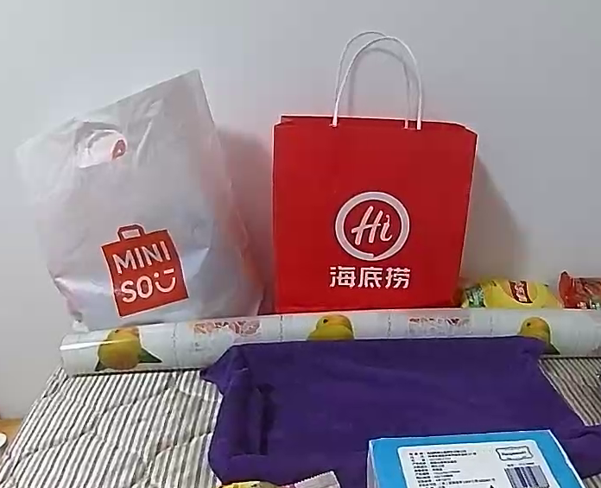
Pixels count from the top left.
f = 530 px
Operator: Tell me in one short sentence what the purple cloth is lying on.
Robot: The purple cloth is lying on a striped, quilted surface.
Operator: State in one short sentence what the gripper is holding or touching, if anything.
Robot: No gripper is visible, and nothing is seen being held.
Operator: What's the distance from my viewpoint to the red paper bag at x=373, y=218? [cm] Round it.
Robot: roughly 61 centimeters
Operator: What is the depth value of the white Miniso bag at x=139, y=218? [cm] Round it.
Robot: roughly 58 centimeters
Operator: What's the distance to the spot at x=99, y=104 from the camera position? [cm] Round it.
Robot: roughly 68 centimeters
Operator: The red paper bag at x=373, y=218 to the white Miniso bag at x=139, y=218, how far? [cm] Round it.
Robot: roughly 27 centimeters
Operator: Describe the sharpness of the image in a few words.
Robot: Slightly soft, but mostly clear.
